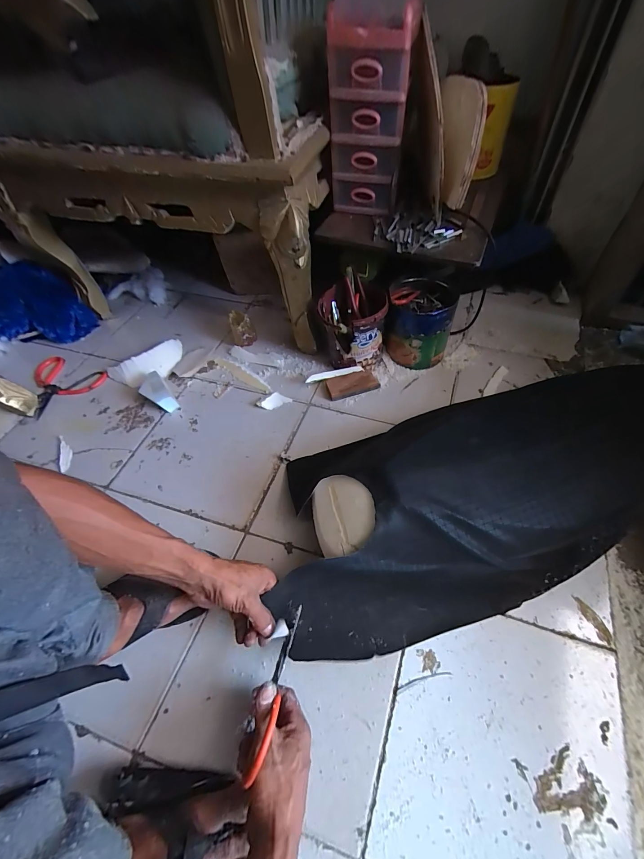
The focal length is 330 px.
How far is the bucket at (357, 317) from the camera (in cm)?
74.8
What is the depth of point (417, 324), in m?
0.693
